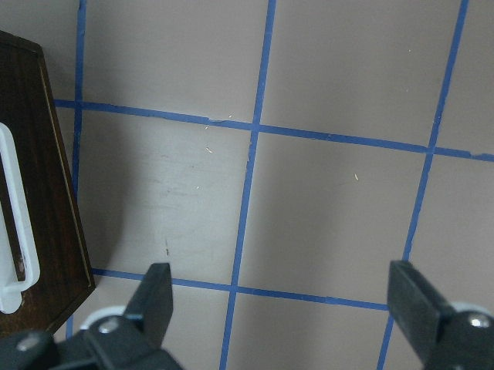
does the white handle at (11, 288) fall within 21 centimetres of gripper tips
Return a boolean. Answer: false
